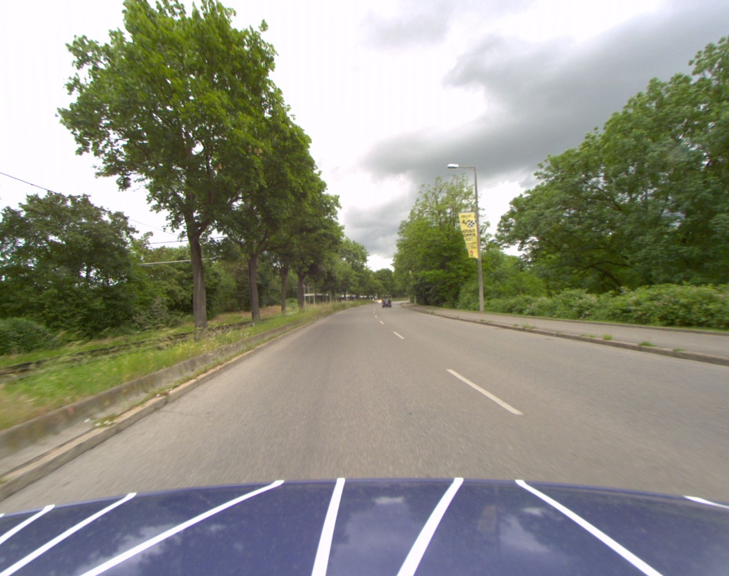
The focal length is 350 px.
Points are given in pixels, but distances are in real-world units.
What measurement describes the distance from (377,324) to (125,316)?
23.4 m

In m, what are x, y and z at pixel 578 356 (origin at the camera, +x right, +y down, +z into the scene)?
(5.21, 1.70, 8.85)

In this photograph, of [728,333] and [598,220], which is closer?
[728,333]

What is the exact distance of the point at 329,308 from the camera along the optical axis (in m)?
41.6

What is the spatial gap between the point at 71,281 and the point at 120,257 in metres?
5.44

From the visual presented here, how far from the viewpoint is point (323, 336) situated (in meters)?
16.5

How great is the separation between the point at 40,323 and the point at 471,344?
1056 inches

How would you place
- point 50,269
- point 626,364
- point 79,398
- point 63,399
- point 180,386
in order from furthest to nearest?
point 50,269
point 626,364
point 180,386
point 79,398
point 63,399

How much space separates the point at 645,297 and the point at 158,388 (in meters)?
15.8

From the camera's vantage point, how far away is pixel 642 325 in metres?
13.1

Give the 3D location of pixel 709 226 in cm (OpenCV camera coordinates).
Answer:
(1725, -301, 1892)

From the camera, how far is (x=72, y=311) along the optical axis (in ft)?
75.3

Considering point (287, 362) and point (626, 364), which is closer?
point (626, 364)

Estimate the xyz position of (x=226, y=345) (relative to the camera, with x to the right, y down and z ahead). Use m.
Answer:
(-4.22, 1.75, 10.28)

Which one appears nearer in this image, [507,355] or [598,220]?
[507,355]

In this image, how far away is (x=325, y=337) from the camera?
51.6 ft

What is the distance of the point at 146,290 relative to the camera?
34108mm

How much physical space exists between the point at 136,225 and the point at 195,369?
29.0 m

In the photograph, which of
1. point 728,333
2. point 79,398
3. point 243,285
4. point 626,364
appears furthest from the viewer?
point 243,285

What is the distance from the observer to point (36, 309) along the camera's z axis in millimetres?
22008

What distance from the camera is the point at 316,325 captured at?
2414cm

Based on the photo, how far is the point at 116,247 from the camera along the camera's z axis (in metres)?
28.0

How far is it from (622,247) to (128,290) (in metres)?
42.8
